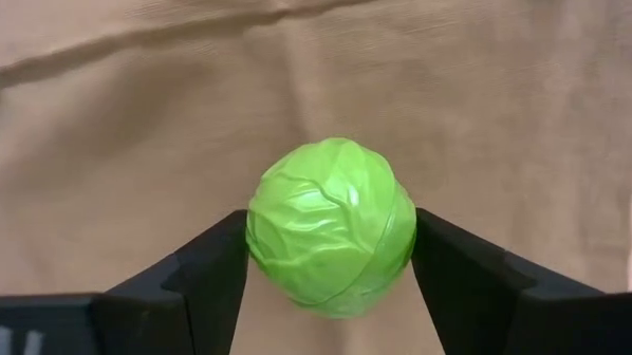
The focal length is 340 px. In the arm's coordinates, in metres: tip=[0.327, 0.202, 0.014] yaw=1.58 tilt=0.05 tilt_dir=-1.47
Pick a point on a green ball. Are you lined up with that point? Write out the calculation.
Green ball: at (332, 218)
Going straight down, the gripper lands at: (333, 224)
Offset right in the picture ≈ -0.002 m
Offset up in the picture ≈ 0.013 m
Picture right, in the arm's axes = (cos(yaw), sin(yaw)) = (cos(1.58), sin(1.58)) = (-0.009, 1.000)
Picture up, in the arm's axes = (-sin(yaw), cos(yaw)) = (-1.000, -0.009)
Move = offset right × picture right + offset up × picture up = -0.002 × (-0.009, 1.000) + 0.013 × (-1.000, -0.009) = (-0.013, -0.002) m
Goal = tip + move = (0.327, 0.202) + (-0.013, -0.002) = (0.314, 0.200) m
Length of the move = √((-0.013)² + (-0.002)²) = 0.013 m
Lined up (within 0.02 m)? 0.013 < 0.02, so yes
